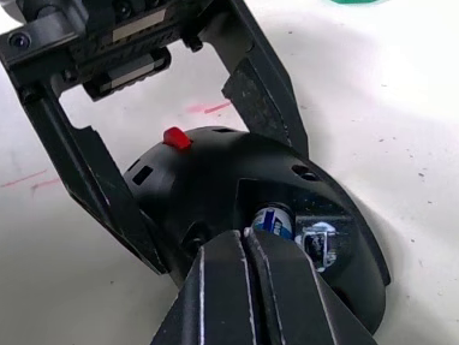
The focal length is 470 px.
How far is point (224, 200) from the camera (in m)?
0.142
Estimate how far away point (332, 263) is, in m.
0.130
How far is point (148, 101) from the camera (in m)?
0.244
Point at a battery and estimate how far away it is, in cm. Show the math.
Position in the image: (273, 219)
Endpoints: (256, 214), (291, 225)
Size in pixels = √((291 − 256)² + (225 − 214)²) = 37 px
Real size ≈ 1.0 cm
Distance = focal length × real size / size in pixels = 470 × 1.0 / 37 = 12.7 cm
